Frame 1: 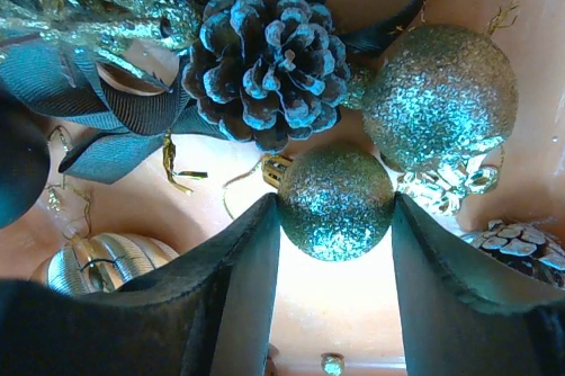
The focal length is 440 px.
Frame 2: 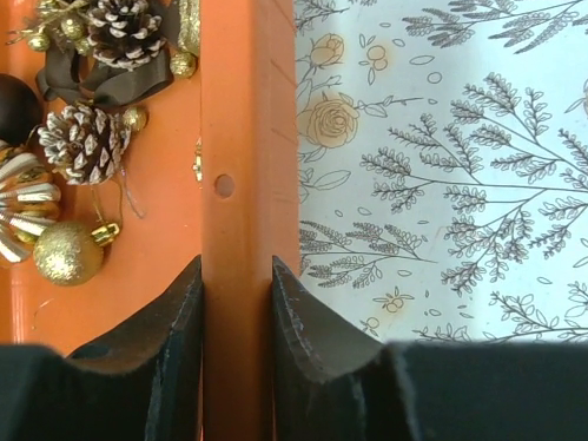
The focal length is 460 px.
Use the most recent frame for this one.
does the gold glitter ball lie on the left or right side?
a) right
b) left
b
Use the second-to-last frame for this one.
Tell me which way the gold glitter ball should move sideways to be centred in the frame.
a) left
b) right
a
